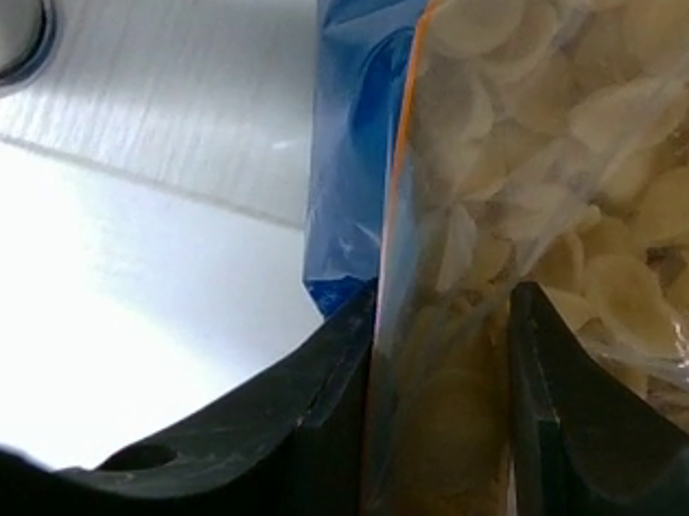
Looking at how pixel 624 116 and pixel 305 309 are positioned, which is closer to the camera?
pixel 624 116

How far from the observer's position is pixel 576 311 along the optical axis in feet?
0.47

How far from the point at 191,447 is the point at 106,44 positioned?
116 mm

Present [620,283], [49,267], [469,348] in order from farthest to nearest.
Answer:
1. [49,267]
2. [620,283]
3. [469,348]

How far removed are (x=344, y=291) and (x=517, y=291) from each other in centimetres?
2.8

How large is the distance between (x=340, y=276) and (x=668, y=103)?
0.07 meters

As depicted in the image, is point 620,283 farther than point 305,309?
No

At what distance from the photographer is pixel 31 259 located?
0.18 m

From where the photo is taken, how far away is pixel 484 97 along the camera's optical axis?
136 millimetres

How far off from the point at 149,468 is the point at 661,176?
0.11m

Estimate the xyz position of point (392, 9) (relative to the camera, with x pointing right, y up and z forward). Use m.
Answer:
(0.008, 0.040, 0.135)

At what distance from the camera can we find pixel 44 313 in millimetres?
177

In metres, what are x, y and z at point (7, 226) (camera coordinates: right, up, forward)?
(-0.063, 0.007, 0.175)

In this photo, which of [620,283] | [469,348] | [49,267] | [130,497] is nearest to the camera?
[130,497]

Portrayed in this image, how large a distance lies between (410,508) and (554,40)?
0.258 ft

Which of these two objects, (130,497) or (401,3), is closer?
(130,497)

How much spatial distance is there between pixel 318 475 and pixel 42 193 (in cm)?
11.0

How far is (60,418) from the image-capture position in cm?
17.9

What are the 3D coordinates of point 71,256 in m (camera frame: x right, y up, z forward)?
(-0.052, 0.001, 0.178)

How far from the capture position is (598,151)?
5.64 inches

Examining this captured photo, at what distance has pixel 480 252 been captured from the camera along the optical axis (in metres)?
0.13

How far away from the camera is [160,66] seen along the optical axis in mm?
177

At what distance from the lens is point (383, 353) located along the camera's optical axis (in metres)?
0.12
